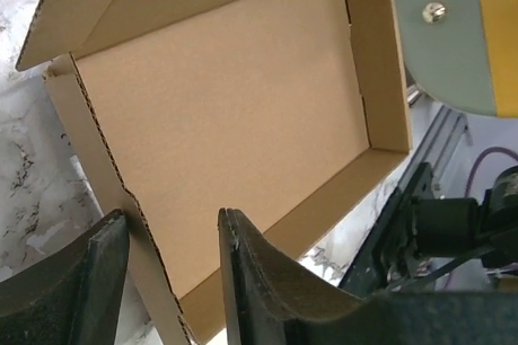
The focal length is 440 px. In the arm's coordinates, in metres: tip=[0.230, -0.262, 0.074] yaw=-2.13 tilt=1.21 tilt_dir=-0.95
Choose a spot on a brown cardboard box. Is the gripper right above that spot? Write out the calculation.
Brown cardboard box: pixel (229, 76)
Going straight down, the gripper lands at: (75, 223)
Error right in the picture ~ 0.065 m
Error up in the picture ~ 0.075 m
Picture right, in the arm's axes = (cos(yaw), sin(yaw)) = (cos(-2.13), sin(-2.13)) = (-0.531, -0.848)
Picture up, in the arm's axes = (-sin(yaw), cos(yaw)) = (0.848, -0.531)
Move = error right * picture right + error up * picture up = 0.065 * (-0.531, -0.848) + 0.075 * (0.848, -0.531) = (0.029, -0.095) m
Goal = tip + move = (0.230, -0.262) + (0.029, -0.095) = (0.259, -0.357) m
Length of the move = sqrt(0.029**2 + (-0.095)**2) = 0.099 m
Lined up (within 0.02 m)? 0.099 >= 0.02, so no
